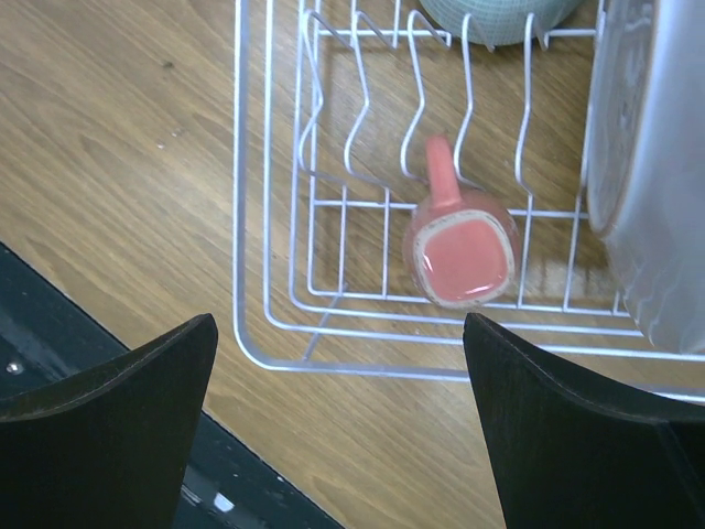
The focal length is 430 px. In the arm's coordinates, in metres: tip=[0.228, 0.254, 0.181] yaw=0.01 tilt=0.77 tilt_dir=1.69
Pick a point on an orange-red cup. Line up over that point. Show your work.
Orange-red cup: pixel (461, 237)
Where the gripper would land: (372, 269)
Error right in the picture ~ 0.048 m
Error up in the picture ~ 0.027 m
Picture right, in the arm's axes = (cos(yaw), sin(yaw)) = (cos(0.01), sin(0.01)) = (1.000, 0.010)
Picture up, in the arm's axes = (-sin(yaw), cos(yaw)) = (-0.010, 1.000)
Move = error right * picture right + error up * picture up = 0.048 * (1.000, 0.010) + 0.027 * (-0.010, 1.000) = (0.048, 0.027) m
Target = tip + move = (0.228, 0.254) + (0.048, 0.027) = (0.276, 0.281) m
Distance to move = sqrt(0.048**2 + 0.027**2) = 0.055 m
Already lined up (within 0.02 m)? 0.055 >= 0.02, so no
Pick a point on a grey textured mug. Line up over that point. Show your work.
Grey textured mug: pixel (500, 19)
Where the gripper would land: (372, 269)
Error right in the picture ~ 0.076 m
Error up in the picture ~ 0.146 m
Picture right, in the arm's axes = (cos(yaw), sin(yaw)) = (cos(0.01), sin(0.01)) = (1.000, 0.010)
Picture up, in the arm's axes = (-sin(yaw), cos(yaw)) = (-0.010, 1.000)
Move = error right * picture right + error up * picture up = 0.076 * (1.000, 0.010) + 0.146 * (-0.010, 1.000) = (0.075, 0.147) m
Target = tip + move = (0.228, 0.254) + (0.075, 0.147) = (0.303, 0.401) m
Distance to move = sqrt(0.075**2 + 0.147**2) = 0.165 m
Already lined up (within 0.02 m)? 0.165 >= 0.02, so no
